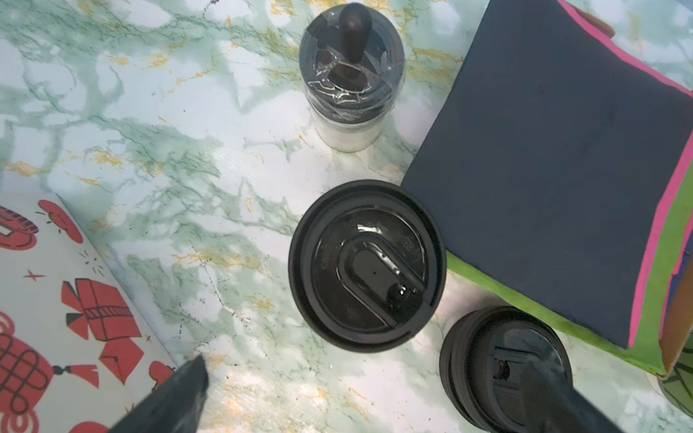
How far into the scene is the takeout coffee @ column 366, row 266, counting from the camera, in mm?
Maybe 171 mm.

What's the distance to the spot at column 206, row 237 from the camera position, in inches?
Looks like 11.5 in.

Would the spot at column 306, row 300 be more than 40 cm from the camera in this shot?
No.

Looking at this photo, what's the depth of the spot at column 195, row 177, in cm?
About 29.1 cm from the camera.

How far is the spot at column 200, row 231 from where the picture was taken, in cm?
Maybe 29.2 cm.

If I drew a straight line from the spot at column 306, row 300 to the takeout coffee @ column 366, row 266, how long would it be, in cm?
Just about 3.8 cm.

